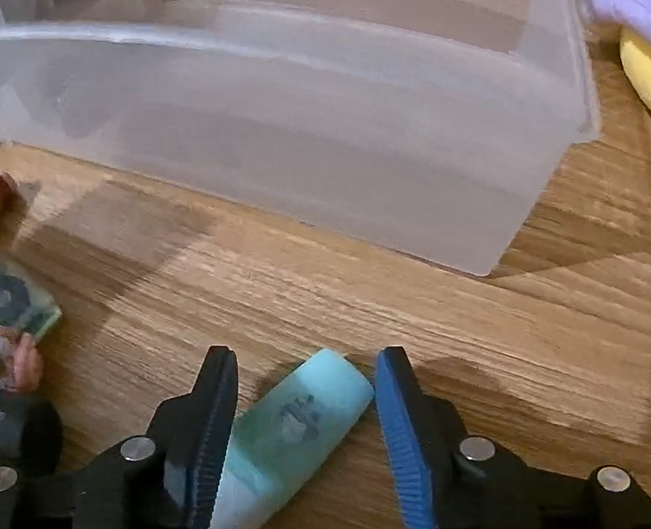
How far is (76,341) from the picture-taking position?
14.1 cm

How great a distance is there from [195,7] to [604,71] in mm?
259

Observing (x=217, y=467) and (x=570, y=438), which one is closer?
(x=217, y=467)

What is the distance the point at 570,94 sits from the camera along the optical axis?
0.331 ft

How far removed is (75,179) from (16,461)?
0.418 ft

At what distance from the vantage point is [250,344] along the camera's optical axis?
14.2 cm

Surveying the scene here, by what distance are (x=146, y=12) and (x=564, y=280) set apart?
0.287 m

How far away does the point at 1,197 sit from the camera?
0.166m

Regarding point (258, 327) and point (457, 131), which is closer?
point (457, 131)

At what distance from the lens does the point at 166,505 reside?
68 millimetres

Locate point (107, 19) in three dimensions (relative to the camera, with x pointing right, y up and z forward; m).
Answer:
(-0.133, 0.150, 0.234)

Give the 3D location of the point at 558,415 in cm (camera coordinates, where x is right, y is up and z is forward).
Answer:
(7.3, -4.8, 12.8)

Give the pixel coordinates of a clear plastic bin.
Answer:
[280,79]

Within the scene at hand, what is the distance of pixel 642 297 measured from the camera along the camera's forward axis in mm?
148

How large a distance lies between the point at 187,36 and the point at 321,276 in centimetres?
8.7

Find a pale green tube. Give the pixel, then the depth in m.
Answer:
(288, 447), 0.114 m

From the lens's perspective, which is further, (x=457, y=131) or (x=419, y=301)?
(x=419, y=301)

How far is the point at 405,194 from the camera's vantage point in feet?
0.438

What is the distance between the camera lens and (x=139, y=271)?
0.156m
